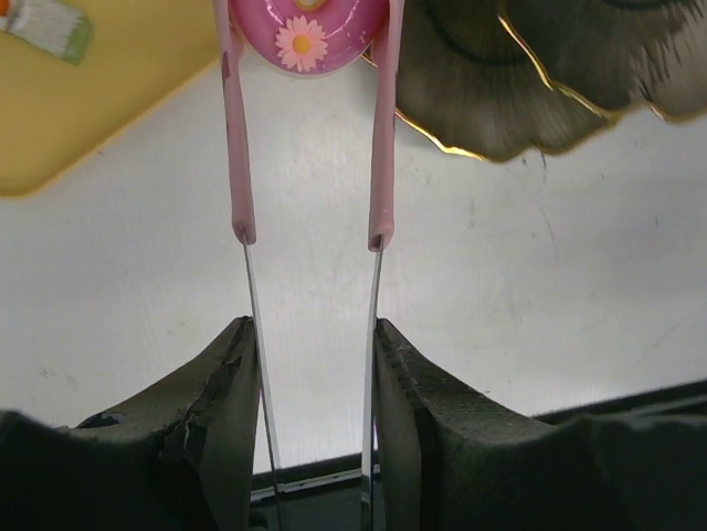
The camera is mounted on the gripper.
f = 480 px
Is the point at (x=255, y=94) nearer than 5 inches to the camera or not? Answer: No.
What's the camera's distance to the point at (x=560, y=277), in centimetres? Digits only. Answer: 41.4
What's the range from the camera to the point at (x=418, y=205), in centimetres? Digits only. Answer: 36.3
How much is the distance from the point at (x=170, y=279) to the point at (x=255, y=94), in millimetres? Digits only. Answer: 139
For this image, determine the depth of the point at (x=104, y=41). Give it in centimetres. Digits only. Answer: 28.0
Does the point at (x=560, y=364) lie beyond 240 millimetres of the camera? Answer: Yes.
